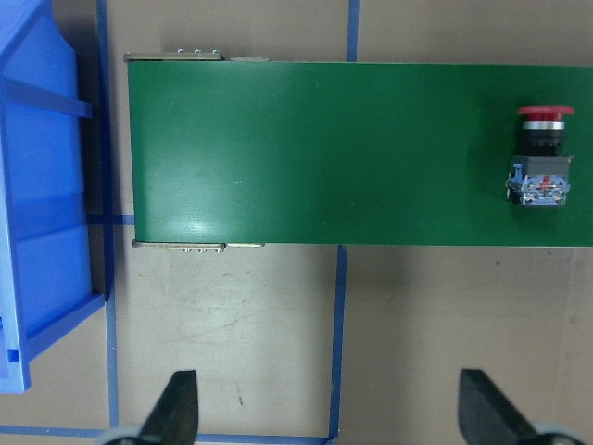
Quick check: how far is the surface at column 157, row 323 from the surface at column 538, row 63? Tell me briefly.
It comes to 18.2 in.
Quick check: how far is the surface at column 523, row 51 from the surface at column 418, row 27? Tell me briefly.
It comes to 4.1 in.
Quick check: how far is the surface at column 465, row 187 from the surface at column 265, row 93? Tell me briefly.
It comes to 7.3 in.
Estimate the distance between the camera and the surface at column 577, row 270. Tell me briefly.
Somewhere near 17.4 in.
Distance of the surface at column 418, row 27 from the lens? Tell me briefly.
Somewhere near 16.1 in.
